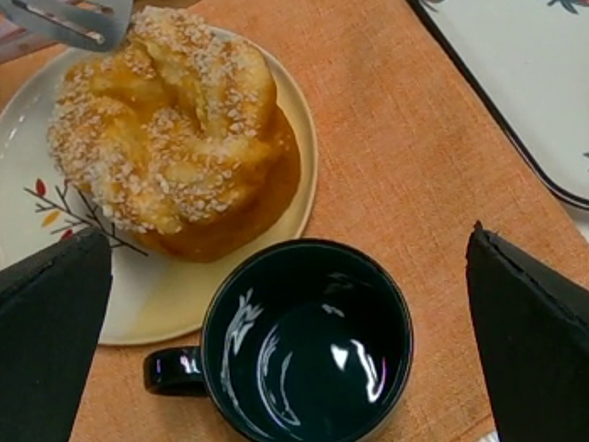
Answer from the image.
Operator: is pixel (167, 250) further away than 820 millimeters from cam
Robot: No.
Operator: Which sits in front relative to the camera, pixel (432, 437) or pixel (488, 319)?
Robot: Pixel (488, 319).
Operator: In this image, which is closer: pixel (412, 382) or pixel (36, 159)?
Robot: Pixel (412, 382).
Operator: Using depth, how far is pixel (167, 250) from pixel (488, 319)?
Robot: 240 millimeters.
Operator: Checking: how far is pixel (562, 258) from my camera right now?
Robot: 338 millimeters.
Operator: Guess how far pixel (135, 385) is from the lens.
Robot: 362 millimeters.
